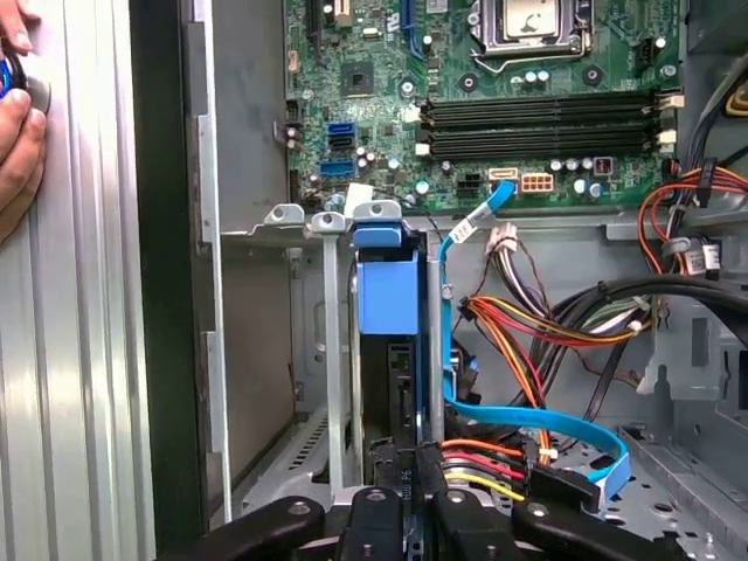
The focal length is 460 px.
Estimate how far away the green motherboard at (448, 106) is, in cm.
28.3
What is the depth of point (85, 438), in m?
0.37
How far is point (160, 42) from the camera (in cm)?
15.7
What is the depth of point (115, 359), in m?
0.36
